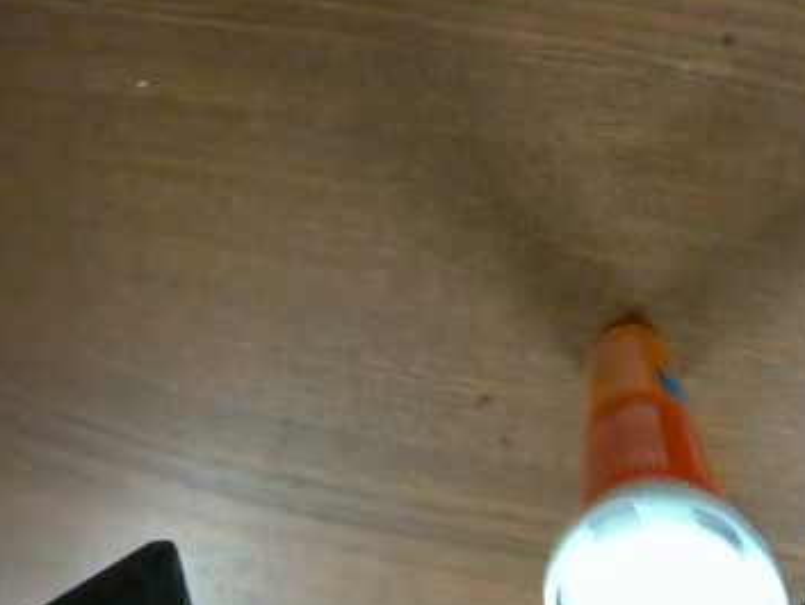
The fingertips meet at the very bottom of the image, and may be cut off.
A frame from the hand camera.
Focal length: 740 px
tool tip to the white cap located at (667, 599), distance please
About 27 millimeters straight-line.

